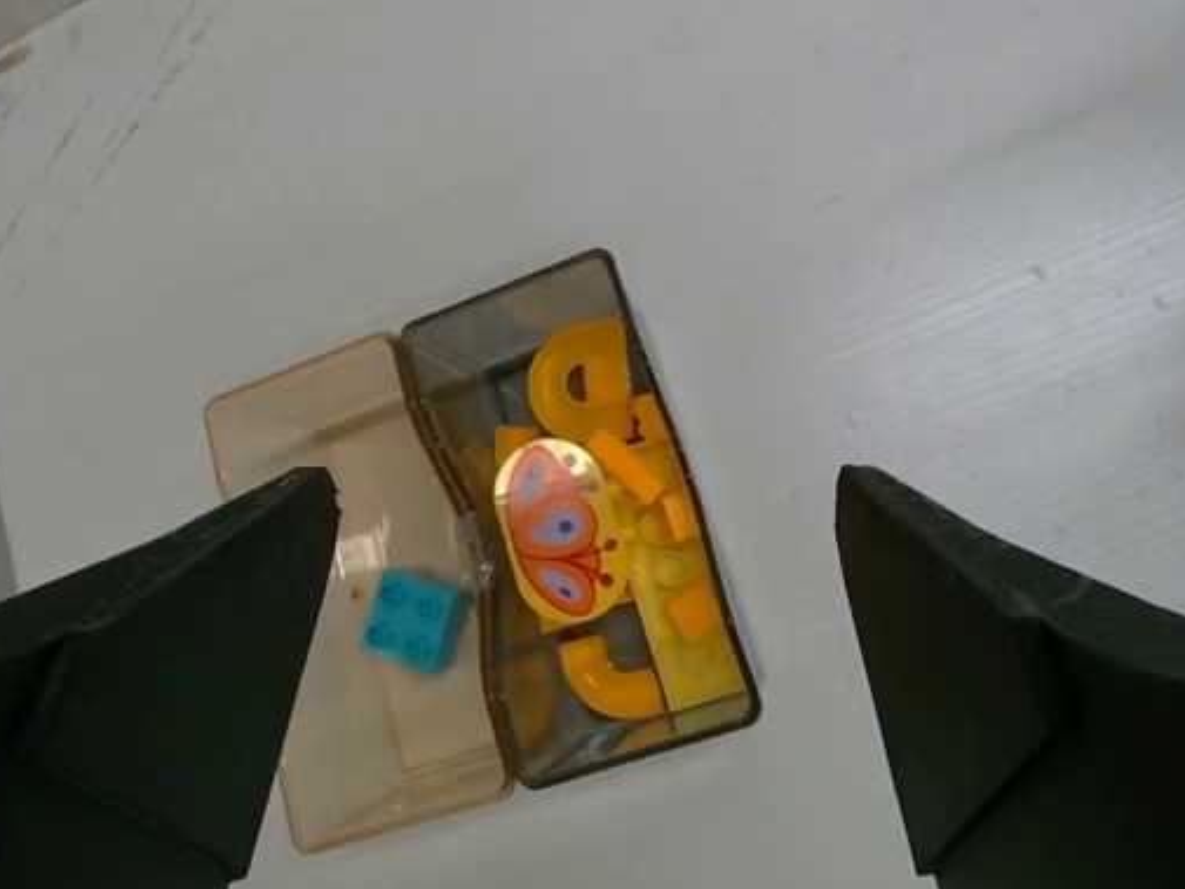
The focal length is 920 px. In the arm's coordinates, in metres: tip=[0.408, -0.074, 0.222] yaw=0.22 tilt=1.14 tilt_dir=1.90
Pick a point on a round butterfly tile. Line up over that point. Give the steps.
Round butterfly tile: at (554, 526)
Going straight down, the gripper lands at: (732, 556)
Offset right in the image ≈ -0.054 m
Offset up in the image ≈ 0.008 m
Image right, in the arm's axes = (cos(yaw), sin(yaw)) = (cos(0.22), sin(0.22)) = (0.976, 0.218)
Image up, in the arm's axes = (-sin(yaw), cos(yaw)) = (-0.218, 0.976)
Move = offset right · image right + offset up · image up = -0.054 · (0.976, 0.218) + 0.008 · (-0.218, 0.976) = (-0.054, -0.004) m
Target = tip + move = (0.408, -0.074) + (-0.054, -0.004) = (0.354, -0.078) m
Length of the move = √((-0.054)² + (-0.004)²) = 0.054 m
Lined up before the move (within 0.02 m)? 0.054 ≥ 0.02, so no
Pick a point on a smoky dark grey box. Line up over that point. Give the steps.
Smoky dark grey box: at (472, 341)
Going straight down, the gripper lands at: (732, 556)
Offset right in the image ≈ -0.090 m
Offset up in the image ≈ 0.080 m
Image right, in the arm's axes = (cos(yaw), sin(yaw)) = (cos(0.22), sin(0.22)) = (0.976, 0.218)
Image up, in the arm's axes = (-sin(yaw), cos(yaw)) = (-0.218, 0.976)
Move = offset right · image right + offset up · image up = -0.090 · (0.976, 0.218) + 0.080 · (-0.218, 0.976) = (-0.105, 0.058) m
Target = tip + move = (0.408, -0.074) + (-0.105, 0.058) = (0.303, -0.016) m
Length of the move = √((-0.105)² + 0.058²) = 0.120 m
Lined up before the move (within 0.02 m)? 0.120 ≥ 0.02, so no
